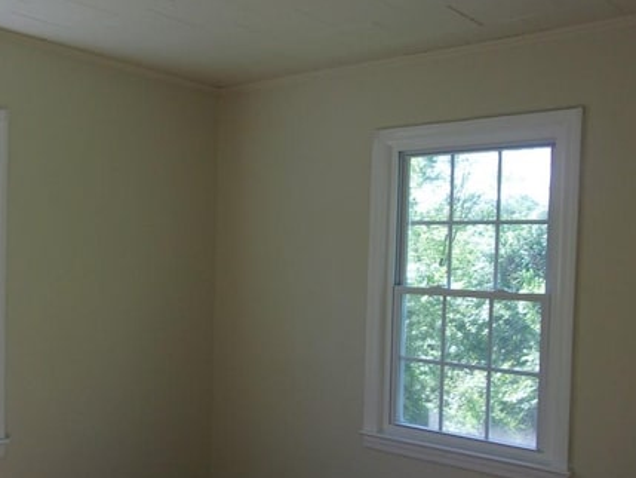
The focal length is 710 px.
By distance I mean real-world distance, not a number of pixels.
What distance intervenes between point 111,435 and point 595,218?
8.26 ft

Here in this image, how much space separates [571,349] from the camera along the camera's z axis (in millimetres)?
3002

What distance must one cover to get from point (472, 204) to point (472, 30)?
756mm

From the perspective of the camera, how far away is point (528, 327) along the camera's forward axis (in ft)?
10.4

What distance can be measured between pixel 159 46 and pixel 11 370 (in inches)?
64.3

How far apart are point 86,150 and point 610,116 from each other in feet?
7.71

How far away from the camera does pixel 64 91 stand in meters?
3.37

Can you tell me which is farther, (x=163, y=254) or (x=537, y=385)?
(x=163, y=254)

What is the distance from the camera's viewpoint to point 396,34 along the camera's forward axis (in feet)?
10.2

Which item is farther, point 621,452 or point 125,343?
point 125,343

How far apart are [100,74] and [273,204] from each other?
3.71 ft

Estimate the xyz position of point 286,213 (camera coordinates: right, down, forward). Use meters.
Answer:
(-0.17, -0.14, 3.91)

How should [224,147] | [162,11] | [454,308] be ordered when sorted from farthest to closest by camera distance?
[224,147], [454,308], [162,11]

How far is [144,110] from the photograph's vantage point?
3.77 metres

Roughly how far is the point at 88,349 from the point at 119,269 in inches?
17.4

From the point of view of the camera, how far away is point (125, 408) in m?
3.67

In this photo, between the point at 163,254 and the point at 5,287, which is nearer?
the point at 5,287

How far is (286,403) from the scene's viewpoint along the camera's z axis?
3.86 meters

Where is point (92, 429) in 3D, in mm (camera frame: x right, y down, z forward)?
(-1142, 966, 3497)

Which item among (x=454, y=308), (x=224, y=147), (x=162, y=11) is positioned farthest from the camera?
(x=224, y=147)

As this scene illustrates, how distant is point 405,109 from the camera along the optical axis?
3.51 m

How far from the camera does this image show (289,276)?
3887 mm

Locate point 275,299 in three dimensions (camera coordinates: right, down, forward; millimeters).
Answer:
(-240, 334, 3945)
